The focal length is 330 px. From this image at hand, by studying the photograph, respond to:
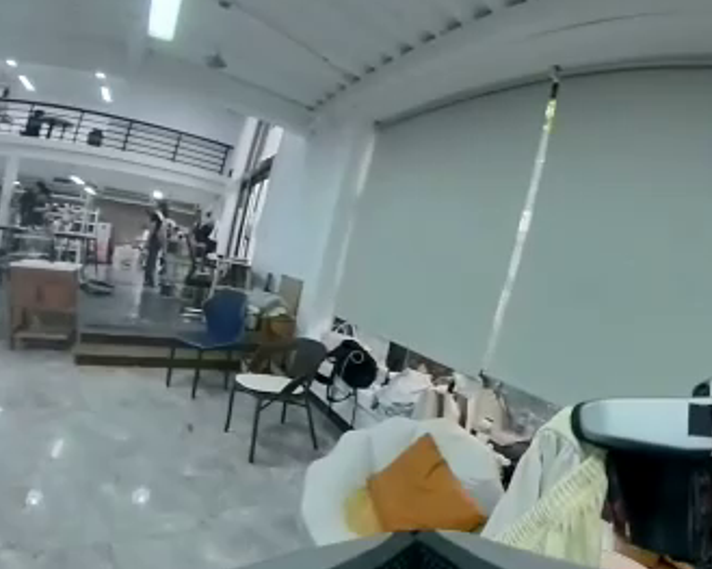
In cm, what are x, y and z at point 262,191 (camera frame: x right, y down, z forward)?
(-135.0, -136.5, 490.5)

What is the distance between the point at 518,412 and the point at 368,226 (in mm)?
1891

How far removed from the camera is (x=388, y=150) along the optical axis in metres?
2.857

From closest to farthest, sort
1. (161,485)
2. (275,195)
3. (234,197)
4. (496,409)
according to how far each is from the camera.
(161,485) → (496,409) → (275,195) → (234,197)

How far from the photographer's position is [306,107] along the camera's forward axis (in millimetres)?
3728

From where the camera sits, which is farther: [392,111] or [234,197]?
[234,197]

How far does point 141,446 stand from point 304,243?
2.312 m

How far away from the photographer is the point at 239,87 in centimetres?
334.6

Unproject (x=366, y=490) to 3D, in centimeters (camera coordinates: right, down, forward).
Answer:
(2.0, 91.7, 128.5)

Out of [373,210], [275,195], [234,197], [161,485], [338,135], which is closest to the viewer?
[161,485]

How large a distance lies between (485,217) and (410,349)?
3.161 ft

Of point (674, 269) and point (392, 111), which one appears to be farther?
point (392, 111)

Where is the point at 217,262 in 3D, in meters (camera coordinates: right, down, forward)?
(-1.690, -0.302, 4.071)

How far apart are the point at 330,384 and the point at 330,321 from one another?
78.0 cm

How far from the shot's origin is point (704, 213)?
893 millimetres

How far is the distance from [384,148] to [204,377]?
2.540 m

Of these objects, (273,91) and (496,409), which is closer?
(496,409)

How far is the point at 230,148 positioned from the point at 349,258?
10.405 feet

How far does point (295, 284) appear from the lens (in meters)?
3.357

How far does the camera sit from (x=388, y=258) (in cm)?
251.6

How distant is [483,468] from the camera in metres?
1.130

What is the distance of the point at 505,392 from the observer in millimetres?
1873

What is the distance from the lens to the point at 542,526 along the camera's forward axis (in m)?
0.114
